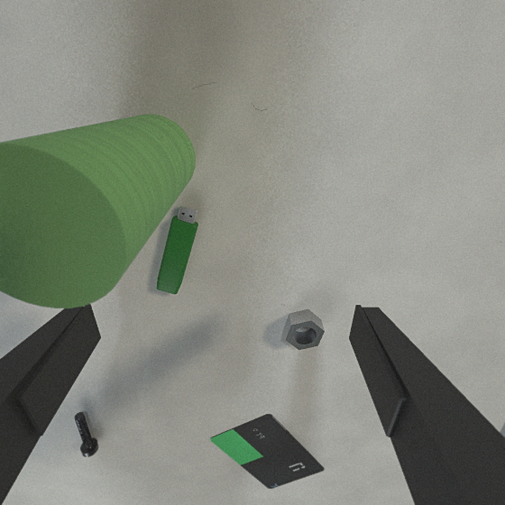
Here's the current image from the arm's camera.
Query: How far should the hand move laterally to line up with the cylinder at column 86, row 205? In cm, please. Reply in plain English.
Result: Close to 2.1 cm to the left.
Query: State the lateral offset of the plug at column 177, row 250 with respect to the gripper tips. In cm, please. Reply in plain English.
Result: Just about 2.6 cm to the left.
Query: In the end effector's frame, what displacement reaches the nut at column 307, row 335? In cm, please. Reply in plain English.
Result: 4.2 cm to the right, 5.0 cm down and 4.4 cm forward, gripper frame.
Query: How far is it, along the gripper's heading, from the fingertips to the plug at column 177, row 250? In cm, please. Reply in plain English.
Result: Something like 4.3 cm.
